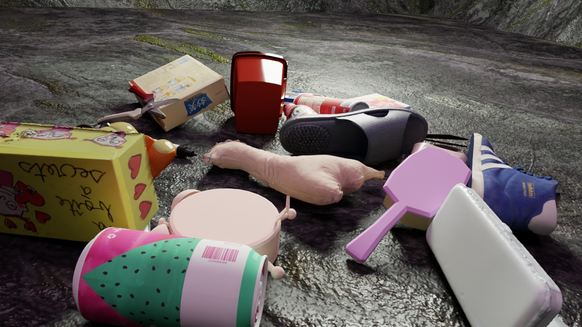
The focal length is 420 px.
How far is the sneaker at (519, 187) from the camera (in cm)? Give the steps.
Edge pixels: (467, 164), (556, 218)
Real size across the line of sight ≈ 15.9 cm
Size in pixels = √((556 - 467)² + (218 - 164)²) = 104 px
Depth = focal length · real size / size in pixels = 420 · 15.9 / 104 = 64.2 cm
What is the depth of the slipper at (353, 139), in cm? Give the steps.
Edge pixels: (281, 145), (427, 130)
Real size across the line of sight ≈ 25.7 cm
Size in pixels = √((427 - 281)² + (145 - 130)²) = 147 px
Depth = focal length · real size / size in pixels = 420 · 25.7 / 147 = 73.4 cm
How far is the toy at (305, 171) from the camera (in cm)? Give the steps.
Edge pixels: (209, 150), (381, 179)
Real size across the line of sight ≈ 28.0 cm
Size in pixels = √((381 - 209)² + (179 - 150)²) = 174 px
Depth = focal length · real size / size in pixels = 420 · 28.0 / 174 = 67.6 cm
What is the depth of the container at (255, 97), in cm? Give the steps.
Edge pixels: (258, 51), (258, 133)
Real size across the line of sight ≈ 17.5 cm
Size in pixels = 133 - 51 = 82 px
Depth = focal length · real size / size in pixels = 420 · 17.5 / 82 = 89.6 cm
